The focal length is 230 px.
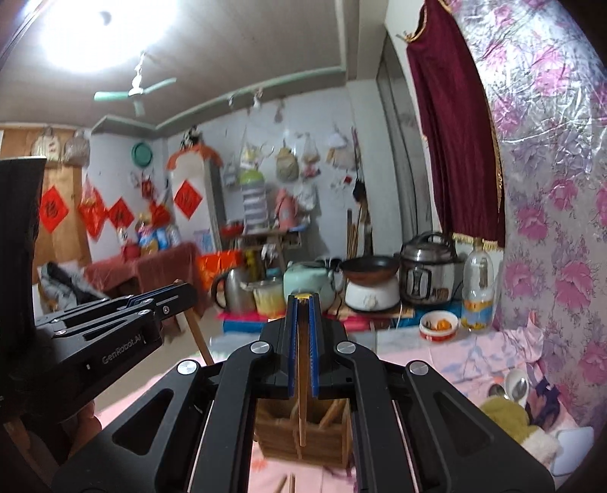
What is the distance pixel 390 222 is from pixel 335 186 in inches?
26.73

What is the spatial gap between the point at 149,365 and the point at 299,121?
2.71 m

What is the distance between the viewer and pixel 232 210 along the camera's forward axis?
263.8 cm

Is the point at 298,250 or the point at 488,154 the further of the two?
the point at 298,250

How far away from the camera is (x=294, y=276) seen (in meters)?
0.95

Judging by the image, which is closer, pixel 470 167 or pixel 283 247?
pixel 470 167

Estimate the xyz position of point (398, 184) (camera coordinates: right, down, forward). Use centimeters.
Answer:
(90.9, -56.5, 208.0)

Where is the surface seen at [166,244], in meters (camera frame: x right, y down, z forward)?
(-1.190, 0.019, 1.776)

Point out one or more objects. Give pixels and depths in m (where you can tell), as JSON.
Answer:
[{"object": "small bowl", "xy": [437, 324], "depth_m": 0.585}, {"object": "yellow-green plush mitt", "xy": [508, 421]}]

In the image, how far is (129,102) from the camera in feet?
4.77

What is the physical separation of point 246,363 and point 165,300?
9.7 centimetres

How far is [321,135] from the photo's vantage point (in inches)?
90.64

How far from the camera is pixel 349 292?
911 mm

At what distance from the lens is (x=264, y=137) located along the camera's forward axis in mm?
2426

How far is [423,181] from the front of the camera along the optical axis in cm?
201.8

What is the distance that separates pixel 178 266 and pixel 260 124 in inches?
69.65

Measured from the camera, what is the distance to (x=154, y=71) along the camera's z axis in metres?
1.19

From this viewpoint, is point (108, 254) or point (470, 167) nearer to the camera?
point (470, 167)
